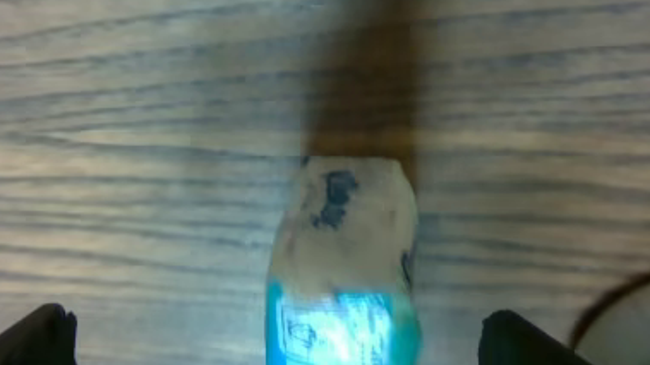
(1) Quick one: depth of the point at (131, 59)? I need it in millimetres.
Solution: About 130 mm.
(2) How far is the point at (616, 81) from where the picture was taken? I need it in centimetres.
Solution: About 12.5 cm.
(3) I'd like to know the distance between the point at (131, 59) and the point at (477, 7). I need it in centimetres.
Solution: About 8.1 cm.
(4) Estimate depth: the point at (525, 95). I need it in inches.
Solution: About 5.0 in.
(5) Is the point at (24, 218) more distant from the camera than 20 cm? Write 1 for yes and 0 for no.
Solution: 0
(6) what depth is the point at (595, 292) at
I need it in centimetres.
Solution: About 15.1 cm.
